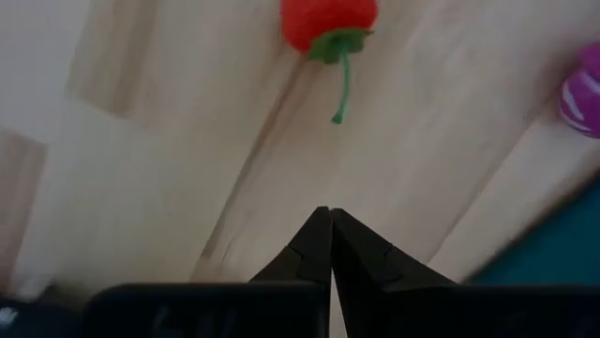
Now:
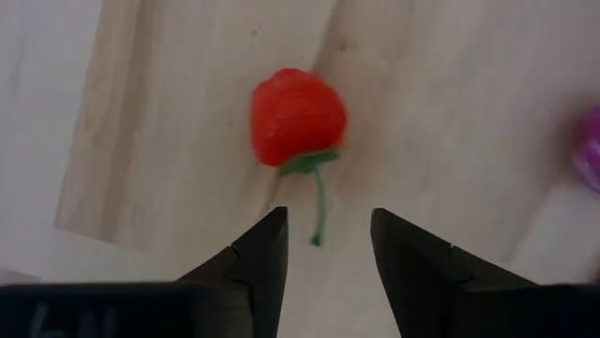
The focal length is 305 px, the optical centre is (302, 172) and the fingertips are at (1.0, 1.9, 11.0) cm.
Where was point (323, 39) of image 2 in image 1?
out of view
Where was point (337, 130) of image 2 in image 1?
[369, 18]
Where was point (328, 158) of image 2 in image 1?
[353, 47]
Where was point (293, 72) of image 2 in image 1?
out of view
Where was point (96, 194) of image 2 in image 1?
[111, 66]
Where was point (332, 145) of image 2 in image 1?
[366, 27]
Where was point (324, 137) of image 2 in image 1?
[359, 20]
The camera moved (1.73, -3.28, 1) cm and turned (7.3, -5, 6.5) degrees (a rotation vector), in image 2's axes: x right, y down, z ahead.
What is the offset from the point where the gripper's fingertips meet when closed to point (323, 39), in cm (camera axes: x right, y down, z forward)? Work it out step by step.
Match in image 1: out of view, so can't triangulate
Depth ≈ 13.8 cm
Right of the camera = (x − centre x) × depth ÷ focal length = (323 − 302) × 13.8 ÷ 305 = 1.0 cm
Down from the camera = (y − centre y) × depth ÷ focal length = (39 − 172) × 13.8 ÷ 305 = -6.0 cm
From the fingertips = (right, down, depth) − fingertips = (1.0, -6.0, 13.8) − (1.0, 1.9, 11.0) = (0.0, -7.9, 2.8) cm
Between the fingers? no
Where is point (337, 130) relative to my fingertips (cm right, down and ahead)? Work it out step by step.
Match in image 1: (369, 18)
Lens distortion: small
Corrected for the turn = (369, 18) rotated by (-7.3, 5, -6.5) degrees = (378, 54)
Disparity in y = 54 − 130 = -76 px
Pixels from centre = 54 − 172 = -118 px
Depth = (focal length × move down − pixels from centre × move ahead) ÷ disparity = (305 × (-3.28) − (-118) × 1) ÷ (-76) = (-1000.4 − (-118)) ÷ (-76) = -882.4 ÷ (-76) = 11.6 cm
Right of the camera = (x − centre x) × depth ÷ focal length = (337 − 302) × 11.6 ÷ 305 = 1.3 cm
Down from the camera = (y − centre y) × depth ÷ focal length = (130 − 172) × 11.6 ÷ 305 = -1.6 cm
From the fingertips = (right, down, depth) − fingertips = (1.3, -1.6, 11.6) − (1.0, 1.9, 11.0) = (0.3, -3.5, 0.6) cm
Between the fingers? no
